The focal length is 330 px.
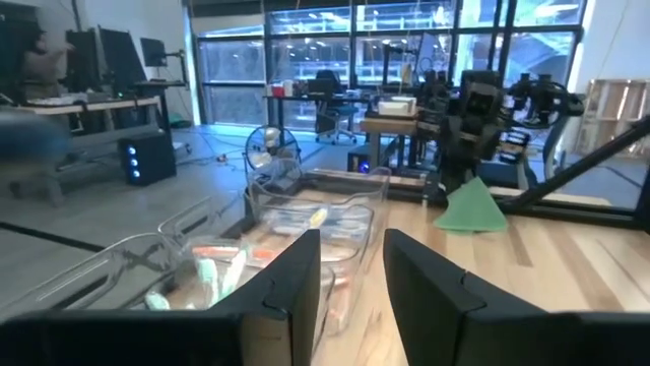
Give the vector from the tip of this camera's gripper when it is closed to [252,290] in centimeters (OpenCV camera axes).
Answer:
(-2.5, 0.1, -4.5)

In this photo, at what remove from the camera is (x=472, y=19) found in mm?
3556

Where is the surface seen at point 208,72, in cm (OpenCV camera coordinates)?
(-190.2, -182.0, 525.8)

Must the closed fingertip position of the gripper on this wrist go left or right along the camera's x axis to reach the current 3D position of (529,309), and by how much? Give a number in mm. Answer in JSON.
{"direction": "right", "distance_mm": 26}

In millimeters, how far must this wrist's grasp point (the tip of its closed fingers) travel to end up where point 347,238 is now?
491

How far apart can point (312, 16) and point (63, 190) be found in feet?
11.784

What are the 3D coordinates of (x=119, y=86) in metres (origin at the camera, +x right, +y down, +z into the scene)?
(-2.392, -1.141, 3.749)

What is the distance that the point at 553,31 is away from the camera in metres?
3.548

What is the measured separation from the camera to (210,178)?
12.140 feet

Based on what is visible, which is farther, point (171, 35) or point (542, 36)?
point (171, 35)

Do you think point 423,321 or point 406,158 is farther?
point 406,158

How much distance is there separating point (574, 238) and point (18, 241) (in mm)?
3225

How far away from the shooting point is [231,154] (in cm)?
439.3

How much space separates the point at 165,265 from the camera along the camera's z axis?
0.465 meters

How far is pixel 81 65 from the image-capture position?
3537mm

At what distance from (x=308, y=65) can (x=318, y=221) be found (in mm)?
4506

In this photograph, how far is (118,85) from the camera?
3.735 m

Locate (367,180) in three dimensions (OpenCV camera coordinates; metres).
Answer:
(0.106, -0.015, 0.873)

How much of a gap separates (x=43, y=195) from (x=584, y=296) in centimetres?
413.3

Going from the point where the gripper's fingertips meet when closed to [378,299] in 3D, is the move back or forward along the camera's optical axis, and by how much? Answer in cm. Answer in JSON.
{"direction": "forward", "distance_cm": 33.6}

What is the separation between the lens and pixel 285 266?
0.247 ft

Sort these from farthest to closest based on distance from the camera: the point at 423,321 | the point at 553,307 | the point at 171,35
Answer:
1. the point at 171,35
2. the point at 553,307
3. the point at 423,321

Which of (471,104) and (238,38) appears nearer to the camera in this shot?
(471,104)

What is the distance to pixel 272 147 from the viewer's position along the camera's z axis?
3.723 metres

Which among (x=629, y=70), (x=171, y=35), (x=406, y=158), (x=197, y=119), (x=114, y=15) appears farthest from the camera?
(x=197, y=119)

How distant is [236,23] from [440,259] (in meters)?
5.560

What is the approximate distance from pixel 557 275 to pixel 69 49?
4.571 m
